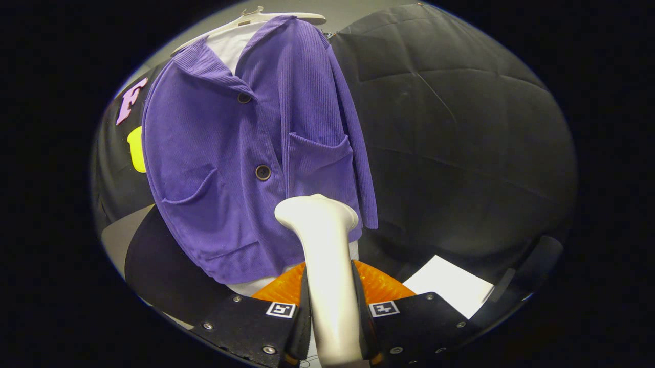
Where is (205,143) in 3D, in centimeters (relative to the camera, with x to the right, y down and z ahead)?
(-14.7, -6.3, 14.7)

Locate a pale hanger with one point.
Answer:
(256, 18)

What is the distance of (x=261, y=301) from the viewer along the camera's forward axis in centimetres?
6.5

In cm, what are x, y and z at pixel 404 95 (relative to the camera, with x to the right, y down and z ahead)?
(27.6, -41.8, 49.7)

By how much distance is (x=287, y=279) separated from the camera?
10.3cm

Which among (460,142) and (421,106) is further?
(421,106)

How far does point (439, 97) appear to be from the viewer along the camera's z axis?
1.263 feet

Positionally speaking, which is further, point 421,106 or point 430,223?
point 430,223

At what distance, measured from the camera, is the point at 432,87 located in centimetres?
38.4

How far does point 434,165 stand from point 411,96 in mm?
307

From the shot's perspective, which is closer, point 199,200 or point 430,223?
point 199,200

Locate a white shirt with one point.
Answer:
(230, 46)

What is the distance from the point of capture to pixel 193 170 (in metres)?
0.146

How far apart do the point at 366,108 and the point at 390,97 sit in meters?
0.154

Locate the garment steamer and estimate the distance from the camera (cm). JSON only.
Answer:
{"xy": [325, 266], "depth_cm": 11.2}

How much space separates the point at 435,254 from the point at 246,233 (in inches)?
29.02

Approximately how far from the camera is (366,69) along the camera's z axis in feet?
1.913

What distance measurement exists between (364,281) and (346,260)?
25 millimetres

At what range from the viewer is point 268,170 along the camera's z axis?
17.6cm

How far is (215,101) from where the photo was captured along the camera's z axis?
0.130m

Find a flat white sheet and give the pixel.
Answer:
(450, 289)
